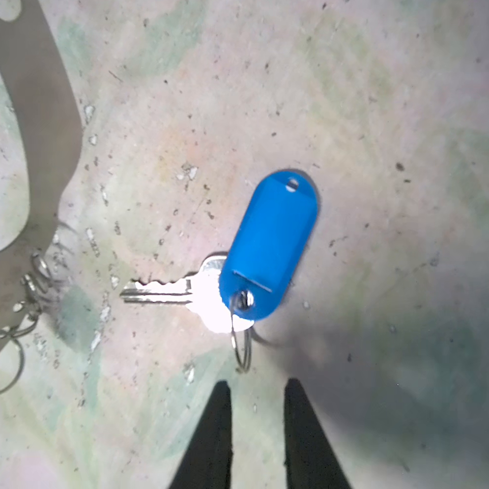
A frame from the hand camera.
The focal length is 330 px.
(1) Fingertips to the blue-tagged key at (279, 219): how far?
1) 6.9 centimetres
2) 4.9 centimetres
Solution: 2)
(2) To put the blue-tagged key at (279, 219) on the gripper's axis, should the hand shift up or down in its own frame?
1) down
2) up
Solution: 2)
